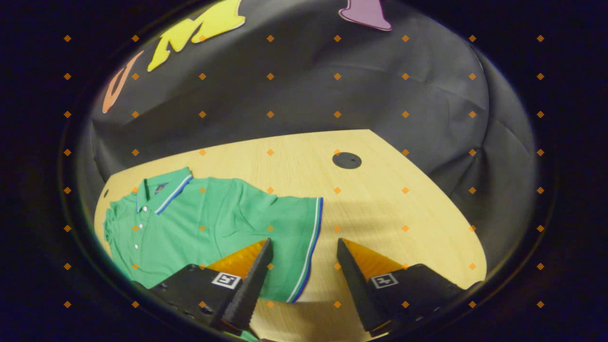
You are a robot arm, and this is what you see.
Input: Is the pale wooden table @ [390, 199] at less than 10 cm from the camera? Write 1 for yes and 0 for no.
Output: 0
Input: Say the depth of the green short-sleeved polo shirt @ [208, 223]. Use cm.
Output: 15.2 cm
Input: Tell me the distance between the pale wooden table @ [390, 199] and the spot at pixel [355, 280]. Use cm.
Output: 14.8 cm
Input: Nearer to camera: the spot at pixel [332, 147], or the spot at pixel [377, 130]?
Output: the spot at pixel [332, 147]
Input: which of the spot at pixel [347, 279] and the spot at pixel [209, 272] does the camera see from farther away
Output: the spot at pixel [347, 279]
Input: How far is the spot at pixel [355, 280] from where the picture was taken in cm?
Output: 7.2 cm
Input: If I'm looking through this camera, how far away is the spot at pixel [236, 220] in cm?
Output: 16.5 cm
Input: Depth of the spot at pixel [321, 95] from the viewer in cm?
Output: 31.4 cm
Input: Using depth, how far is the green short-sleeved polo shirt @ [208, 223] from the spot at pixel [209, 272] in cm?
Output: 11.0 cm
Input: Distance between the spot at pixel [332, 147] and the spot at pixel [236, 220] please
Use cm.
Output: 23.1 cm
